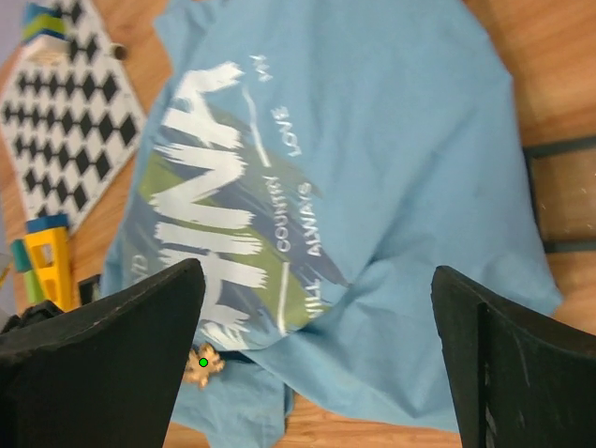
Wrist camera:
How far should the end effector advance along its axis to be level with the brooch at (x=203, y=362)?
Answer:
Something like 5 centimetres.
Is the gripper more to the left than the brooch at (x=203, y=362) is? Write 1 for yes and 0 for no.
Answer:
0
